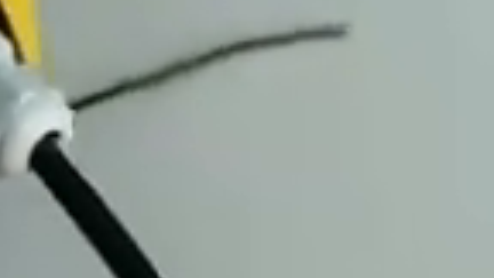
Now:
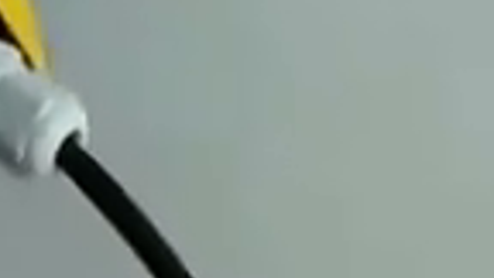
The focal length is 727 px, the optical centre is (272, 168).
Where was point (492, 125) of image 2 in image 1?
[490, 184]
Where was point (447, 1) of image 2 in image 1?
[466, 50]
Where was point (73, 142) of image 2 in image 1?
moved
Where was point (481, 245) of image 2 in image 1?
out of view
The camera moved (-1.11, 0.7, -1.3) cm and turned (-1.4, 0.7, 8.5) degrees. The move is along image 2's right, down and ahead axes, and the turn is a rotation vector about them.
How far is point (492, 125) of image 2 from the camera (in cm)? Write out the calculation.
Match in image 1: (490, 184)
Lens distortion: too large to triangulate
Estimated depth ≈ 43.0 cm
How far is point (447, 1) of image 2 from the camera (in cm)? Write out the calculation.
Match in image 1: (466, 50)
Lens distortion: too large to triangulate
Estimated depth ≈ 55.3 cm
